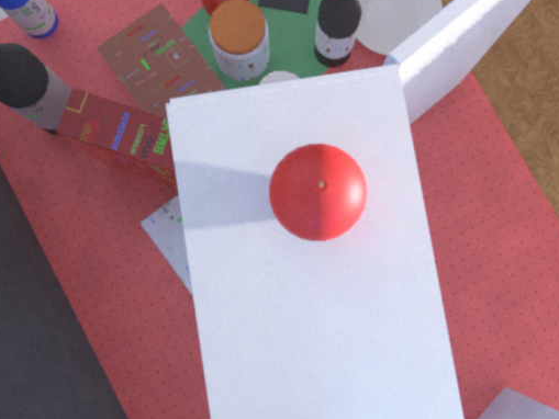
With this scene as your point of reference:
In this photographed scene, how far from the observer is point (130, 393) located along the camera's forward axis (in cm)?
93.1

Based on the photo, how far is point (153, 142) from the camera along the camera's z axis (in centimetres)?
75.8

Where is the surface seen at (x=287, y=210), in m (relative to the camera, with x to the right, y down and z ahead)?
(0.005, 0.000, 0.390)

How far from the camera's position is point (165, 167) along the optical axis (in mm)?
754

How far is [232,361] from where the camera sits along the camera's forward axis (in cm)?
42.9

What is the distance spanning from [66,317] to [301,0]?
0.610 metres

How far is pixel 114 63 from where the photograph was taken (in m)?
0.958

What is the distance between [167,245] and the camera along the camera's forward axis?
2.921ft

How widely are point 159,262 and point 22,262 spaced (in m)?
0.196

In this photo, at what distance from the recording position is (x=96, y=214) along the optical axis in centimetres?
96.5

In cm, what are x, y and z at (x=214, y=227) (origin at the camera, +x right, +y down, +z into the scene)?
(-4.6, 1.3, 44.0)

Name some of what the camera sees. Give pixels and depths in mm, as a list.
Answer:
- plate (393, 4): 997 mm
- box (120, 136): 760 mm
- book (158, 61): 957 mm

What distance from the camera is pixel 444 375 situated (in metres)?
0.426

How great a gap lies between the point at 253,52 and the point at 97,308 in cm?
45.1

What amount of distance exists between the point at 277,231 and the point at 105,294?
1.921 ft
